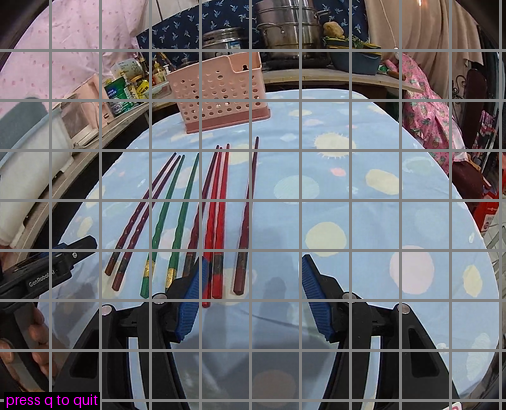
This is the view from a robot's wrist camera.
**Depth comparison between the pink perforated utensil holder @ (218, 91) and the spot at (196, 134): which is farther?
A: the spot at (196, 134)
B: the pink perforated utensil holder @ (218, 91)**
A

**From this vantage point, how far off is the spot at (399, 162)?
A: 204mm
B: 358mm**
A

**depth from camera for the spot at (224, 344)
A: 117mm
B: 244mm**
A

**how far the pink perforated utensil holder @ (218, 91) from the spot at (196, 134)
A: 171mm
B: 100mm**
B

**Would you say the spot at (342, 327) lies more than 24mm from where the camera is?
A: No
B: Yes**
B

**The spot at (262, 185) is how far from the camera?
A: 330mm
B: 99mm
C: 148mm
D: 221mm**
D

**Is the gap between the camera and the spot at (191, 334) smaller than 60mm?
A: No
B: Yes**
A

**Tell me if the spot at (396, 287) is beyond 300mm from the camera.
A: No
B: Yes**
A

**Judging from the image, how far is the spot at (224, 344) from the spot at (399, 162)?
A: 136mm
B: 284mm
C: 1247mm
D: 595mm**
B

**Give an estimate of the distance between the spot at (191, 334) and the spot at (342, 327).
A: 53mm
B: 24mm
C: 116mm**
C

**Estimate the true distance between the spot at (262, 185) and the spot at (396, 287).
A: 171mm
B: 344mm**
A

